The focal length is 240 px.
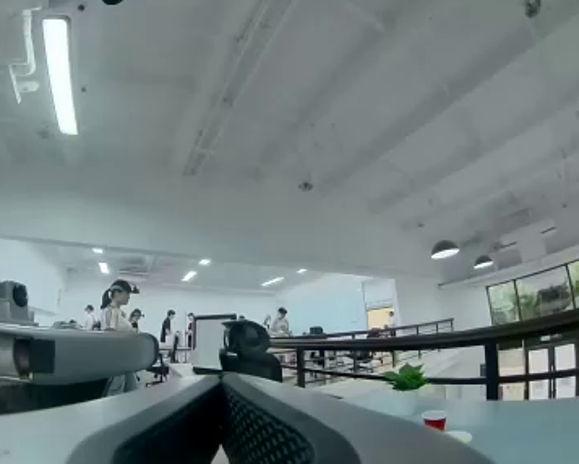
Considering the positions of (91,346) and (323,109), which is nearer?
(91,346)

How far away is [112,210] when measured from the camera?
109.45 inches

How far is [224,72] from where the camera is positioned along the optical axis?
2.178 meters

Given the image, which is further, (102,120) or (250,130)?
(250,130)

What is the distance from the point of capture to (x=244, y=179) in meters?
4.155

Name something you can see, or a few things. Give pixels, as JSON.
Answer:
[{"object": "red cup", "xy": [435, 421]}]

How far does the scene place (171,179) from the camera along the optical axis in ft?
11.151

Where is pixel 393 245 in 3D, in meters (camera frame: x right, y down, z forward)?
(2.583, 0.309, 6.159)

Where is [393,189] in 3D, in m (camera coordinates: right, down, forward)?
(2.180, -0.903, 5.209)

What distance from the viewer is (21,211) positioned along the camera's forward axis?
2014 mm

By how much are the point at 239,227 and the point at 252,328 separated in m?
2.900

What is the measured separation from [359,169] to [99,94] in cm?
396.9

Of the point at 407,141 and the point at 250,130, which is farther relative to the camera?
the point at 407,141

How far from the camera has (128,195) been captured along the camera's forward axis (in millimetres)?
2966

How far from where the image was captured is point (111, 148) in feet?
8.999

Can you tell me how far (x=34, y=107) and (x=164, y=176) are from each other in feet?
6.555

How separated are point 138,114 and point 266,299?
16.919 feet

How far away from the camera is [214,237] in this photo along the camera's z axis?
3605 mm
